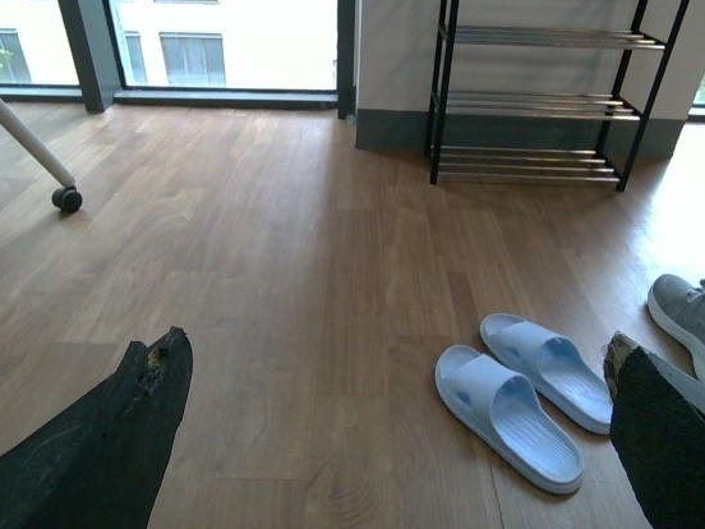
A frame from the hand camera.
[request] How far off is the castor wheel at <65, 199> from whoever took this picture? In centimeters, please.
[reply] Somewhere near 117.3 centimeters.
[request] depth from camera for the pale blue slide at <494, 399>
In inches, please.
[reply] Close to 26.4 inches.
